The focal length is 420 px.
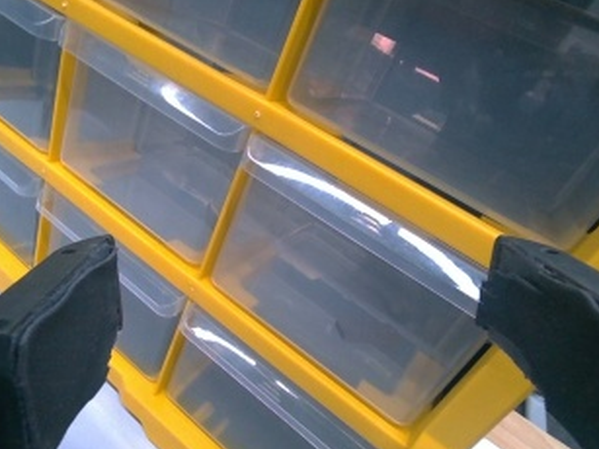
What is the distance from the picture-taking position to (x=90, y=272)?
0.077 metres

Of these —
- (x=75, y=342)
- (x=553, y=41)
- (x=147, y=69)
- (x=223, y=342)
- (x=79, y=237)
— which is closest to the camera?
(x=75, y=342)

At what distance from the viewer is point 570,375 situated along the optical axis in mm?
77

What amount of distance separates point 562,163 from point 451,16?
2.24 inches

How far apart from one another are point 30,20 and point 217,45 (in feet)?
0.352

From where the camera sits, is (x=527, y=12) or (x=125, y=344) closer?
(x=527, y=12)

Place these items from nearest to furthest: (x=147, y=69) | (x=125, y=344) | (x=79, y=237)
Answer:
(x=147, y=69) < (x=79, y=237) < (x=125, y=344)

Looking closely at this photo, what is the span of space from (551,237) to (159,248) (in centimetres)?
17.1

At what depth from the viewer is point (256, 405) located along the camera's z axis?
21.5 centimetres

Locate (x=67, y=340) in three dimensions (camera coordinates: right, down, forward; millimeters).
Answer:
(-40, 20, 69)

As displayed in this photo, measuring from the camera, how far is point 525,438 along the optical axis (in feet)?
1.375

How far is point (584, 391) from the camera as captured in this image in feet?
0.241

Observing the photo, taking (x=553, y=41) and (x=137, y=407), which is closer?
(x=553, y=41)

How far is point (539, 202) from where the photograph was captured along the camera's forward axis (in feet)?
0.461

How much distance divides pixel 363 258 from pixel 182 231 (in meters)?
0.094

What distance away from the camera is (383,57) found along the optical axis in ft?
0.490

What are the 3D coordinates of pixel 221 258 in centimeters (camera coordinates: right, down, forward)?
(-3.8, 1.6, 20.1)

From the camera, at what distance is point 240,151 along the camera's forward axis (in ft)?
0.573

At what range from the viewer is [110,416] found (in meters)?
0.250

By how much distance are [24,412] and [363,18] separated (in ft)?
0.485

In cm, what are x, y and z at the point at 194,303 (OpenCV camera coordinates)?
(-5.4, 4.0, 21.0)

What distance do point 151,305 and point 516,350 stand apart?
0.174 metres

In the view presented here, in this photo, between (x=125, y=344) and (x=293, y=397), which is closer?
(x=293, y=397)
